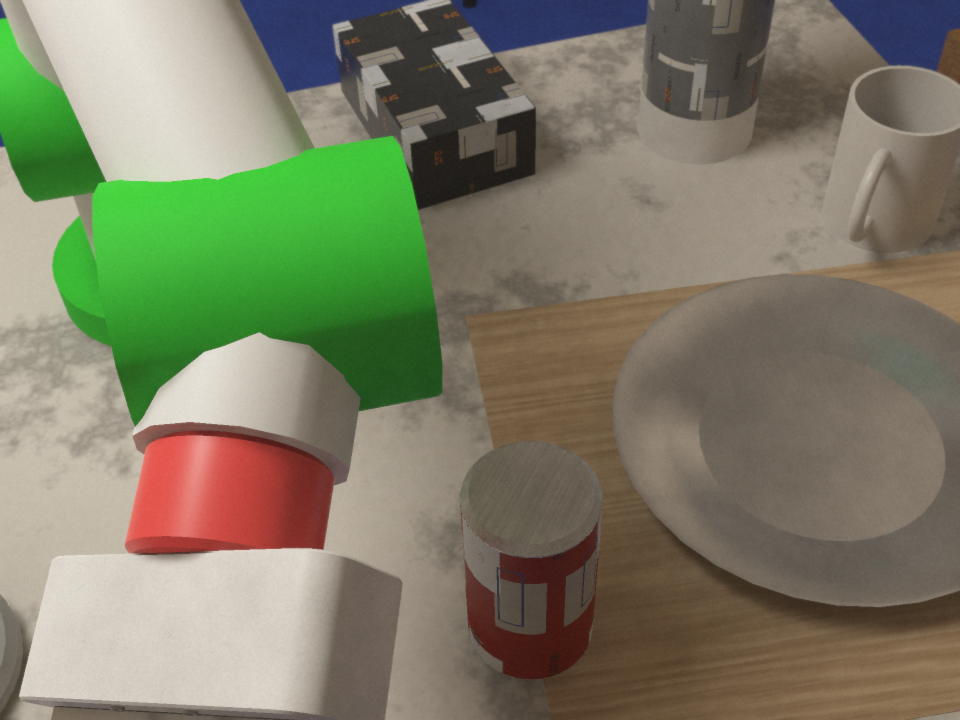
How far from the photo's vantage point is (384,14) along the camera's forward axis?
0.946 m

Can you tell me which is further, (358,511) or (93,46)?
(358,511)

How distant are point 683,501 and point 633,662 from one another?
3.91 inches

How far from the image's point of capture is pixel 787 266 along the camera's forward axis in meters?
0.831

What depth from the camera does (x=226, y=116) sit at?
18.16 inches

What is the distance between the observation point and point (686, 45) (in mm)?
838

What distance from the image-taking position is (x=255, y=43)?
1.622ft

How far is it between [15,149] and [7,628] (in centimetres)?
26.3

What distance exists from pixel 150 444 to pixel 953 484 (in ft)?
1.538

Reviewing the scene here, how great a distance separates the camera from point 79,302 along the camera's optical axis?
777 millimetres

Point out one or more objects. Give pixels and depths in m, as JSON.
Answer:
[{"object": "box", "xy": [437, 99], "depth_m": 0.868}, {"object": "can", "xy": [530, 557], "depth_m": 0.537}]

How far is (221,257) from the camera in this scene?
433mm

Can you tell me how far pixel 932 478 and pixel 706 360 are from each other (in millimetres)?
150

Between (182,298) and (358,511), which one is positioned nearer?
(182,298)

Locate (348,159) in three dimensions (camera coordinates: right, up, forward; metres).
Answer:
(-0.050, 0.076, 0.458)

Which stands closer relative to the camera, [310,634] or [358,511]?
[310,634]

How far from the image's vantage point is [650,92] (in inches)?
35.05

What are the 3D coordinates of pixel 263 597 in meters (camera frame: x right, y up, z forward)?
(-0.071, -0.077, 0.394)
